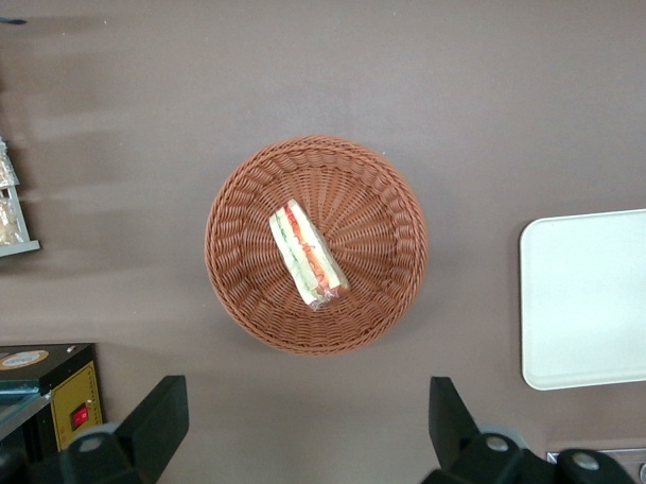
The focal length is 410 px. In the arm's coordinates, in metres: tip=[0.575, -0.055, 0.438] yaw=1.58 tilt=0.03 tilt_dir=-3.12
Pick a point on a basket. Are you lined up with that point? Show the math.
Basket: at (239, 278)
Where the gripper would land: (331, 250)
Gap right in the image ≈ -0.131 m
Gap up in the image ≈ -0.043 m
Image right, in the arm's axes = (cos(yaw), sin(yaw)) = (cos(1.58), sin(1.58)) = (-0.009, 1.000)
Image up, in the arm's axes = (-sin(yaw), cos(yaw)) = (-1.000, -0.009)
Move = gap right × image right + gap up × image up = -0.131 × (-0.009, 1.000) + (-0.043) × (-1.000, -0.009) = (0.044, -0.131) m
Goal = tip + move = (0.575, -0.055) + (0.044, -0.131) = (0.619, -0.186) m
Distance to move = √(0.044² + (-0.131)²) = 0.138 m
Lined up (within 0.02 m)? 0.138 ≥ 0.02, so no
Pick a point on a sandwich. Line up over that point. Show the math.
Sandwich: at (307, 256)
Where the gripper would land: (331, 250)
Gap right in the image ≈ -0.029 m
Gap up in the image ≈ -0.002 m
Image right, in the arm's axes = (cos(yaw), sin(yaw)) = (cos(1.58), sin(1.58)) = (-0.009, 1.000)
Image up, in the arm's axes = (-sin(yaw), cos(yaw)) = (-1.000, -0.009)
Move = gap right × image right + gap up × image up = -0.029 × (-0.009, 1.000) + (-0.002) × (-1.000, -0.009) = (0.002, -0.029) m
Goal = tip + move = (0.575, -0.055) + (0.002, -0.029) = (0.577, -0.084) m
Distance to move = √(0.002² + (-0.029)²) = 0.029 m
Lined up before the move (within 0.02 m)? 0.029 ≥ 0.02, so no
